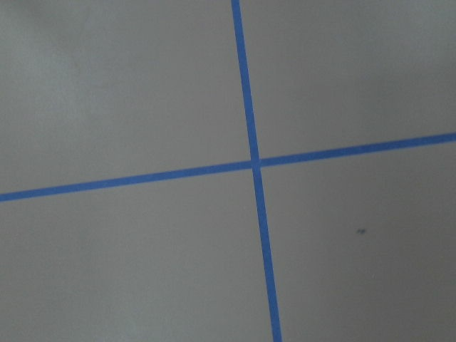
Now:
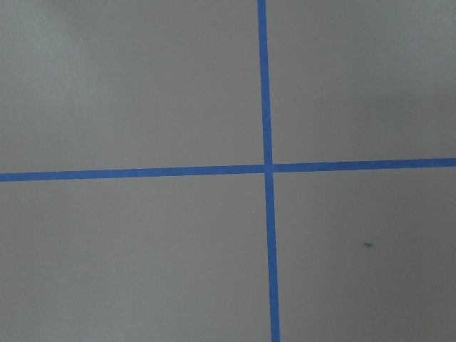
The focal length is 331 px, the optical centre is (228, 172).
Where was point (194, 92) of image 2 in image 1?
[177, 96]
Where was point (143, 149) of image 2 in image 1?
[133, 156]
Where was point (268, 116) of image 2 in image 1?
[250, 112]
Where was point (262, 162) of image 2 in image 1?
[249, 158]
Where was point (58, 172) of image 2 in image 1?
[55, 186]
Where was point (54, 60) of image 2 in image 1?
[43, 80]
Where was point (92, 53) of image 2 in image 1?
[78, 70]
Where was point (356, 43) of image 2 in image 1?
[332, 30]
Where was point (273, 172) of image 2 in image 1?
[260, 167]
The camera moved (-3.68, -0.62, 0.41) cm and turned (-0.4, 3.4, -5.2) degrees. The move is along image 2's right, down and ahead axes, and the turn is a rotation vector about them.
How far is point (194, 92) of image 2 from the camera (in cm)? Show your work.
Same point in image 1: (177, 96)
Lens distortion: small
Corrected for the turn = (177, 96) rotated by (0.4, -3.4, 5.2) degrees = (164, 87)
Parallax in x = 164 − 194 = -30 px
Pixels from centre = 164 − 228 = -64 px
Depth = (focal length × move right − pixels from centre × move ahead) / parallax = (331 × (-3.68) − (-64) × 0.41) / (-30) = (-1218.08 − (-26.24)) / (-30) = -1191.84 / (-30) = 39.7 cm
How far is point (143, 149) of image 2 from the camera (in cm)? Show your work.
Same point in image 1: (133, 156)
Lens distortion: small
Corrected for the turn = (133, 156) rotated by (0.4, -3.4, 5.2) degrees = (113, 144)
Parallax in x = 113 − 143 = -30 px
Pixels from centre = 113 − 228 = -115 px
Depth = (focal length × move right − pixels from centre × move ahead) / parallax = (331 × (-3.68) − (-115) × 0.41) / (-30) = (-1218.08 − (-47.15)) / (-30) = -1170.93 / (-30) = 39.0 cm
